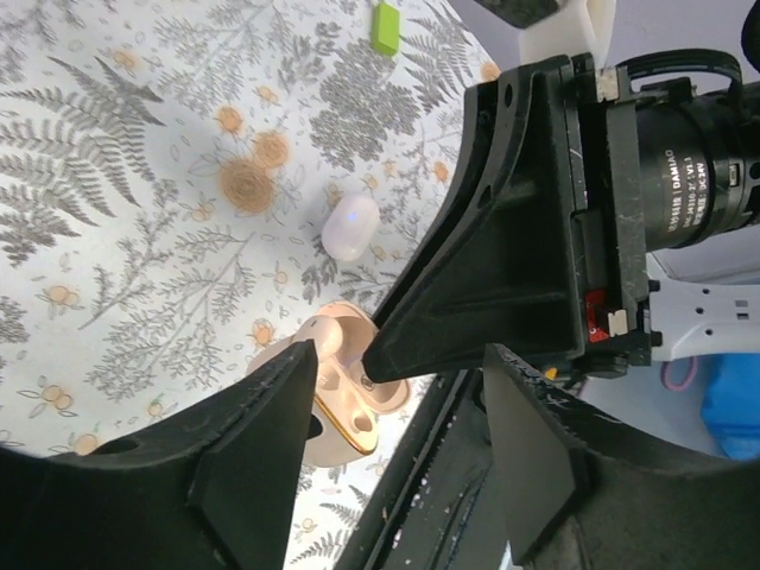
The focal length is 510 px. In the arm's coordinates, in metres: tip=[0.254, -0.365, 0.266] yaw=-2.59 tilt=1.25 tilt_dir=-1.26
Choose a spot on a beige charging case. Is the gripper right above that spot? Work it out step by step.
Beige charging case: at (352, 398)
Where the gripper would land: (182, 406)
Error right in the picture ≈ 0.009 m
Error up in the picture ≈ -0.009 m
Picture right, in the arm's axes = (cos(yaw), sin(yaw)) = (cos(-2.59), sin(-2.59)) = (-0.852, -0.524)
Picture up, in the arm's axes = (-sin(yaw), cos(yaw)) = (0.524, -0.852)
Move = error right · picture right + error up · picture up = 0.009 · (-0.852, -0.524) + (-0.009) · (0.524, -0.852) = (-0.012, 0.003) m
Goal = tip + move = (0.254, -0.365) + (-0.012, 0.003) = (0.242, -0.362) m
Distance to move = √((-0.012)² + 0.003²) = 0.012 m
Lined up (within 0.02 m)? 0.012 < 0.02, so yes
